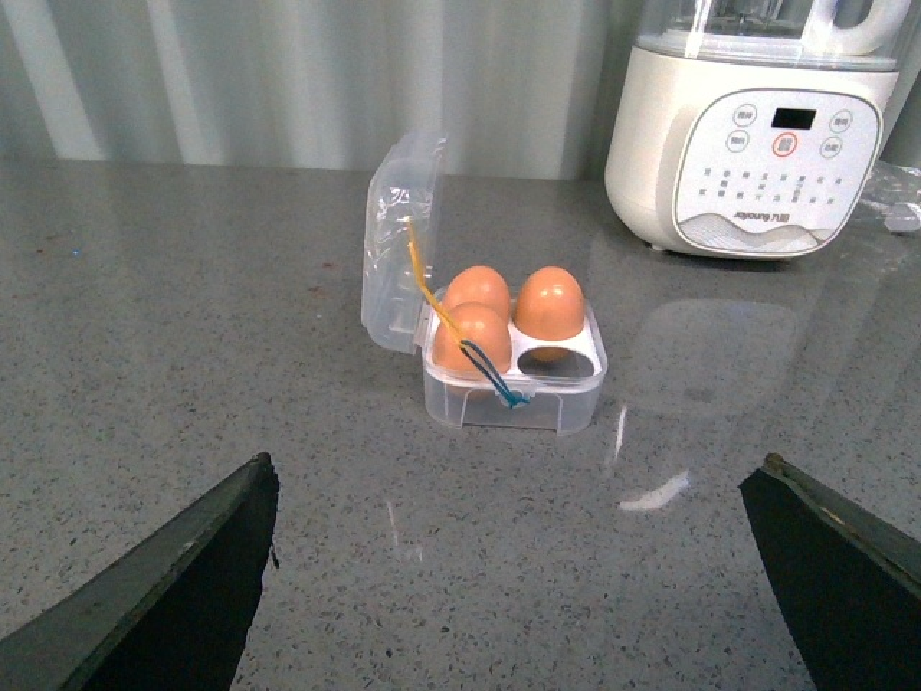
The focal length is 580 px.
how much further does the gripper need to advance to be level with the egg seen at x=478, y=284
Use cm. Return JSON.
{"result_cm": 22.7}
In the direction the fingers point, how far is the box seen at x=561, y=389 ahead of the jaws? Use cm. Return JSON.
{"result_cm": 16.6}
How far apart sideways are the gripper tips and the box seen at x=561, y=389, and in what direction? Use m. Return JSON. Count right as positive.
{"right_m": 0.043}
